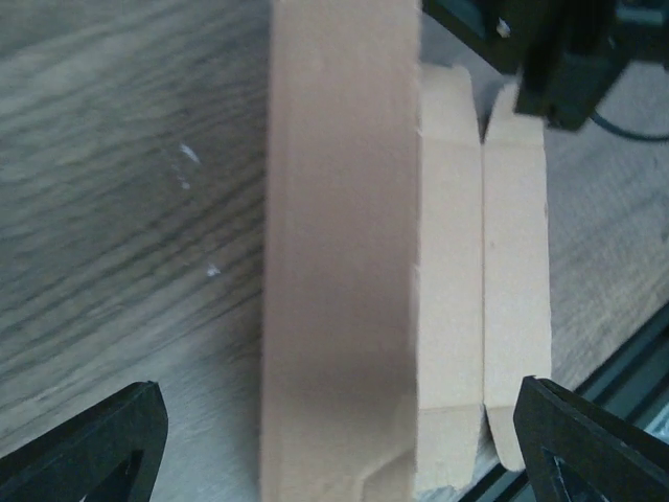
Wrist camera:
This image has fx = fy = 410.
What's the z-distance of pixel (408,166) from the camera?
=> Looks like 13.6 centimetres.
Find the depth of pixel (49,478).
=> Looks like 5.9 centimetres.
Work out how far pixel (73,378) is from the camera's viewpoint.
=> I'd estimate 19.3 centimetres.
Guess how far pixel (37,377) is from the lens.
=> Depth: 18.9 centimetres.
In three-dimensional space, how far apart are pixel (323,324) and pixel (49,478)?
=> That's roughly 8.3 centimetres.
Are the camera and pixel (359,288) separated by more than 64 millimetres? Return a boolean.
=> true
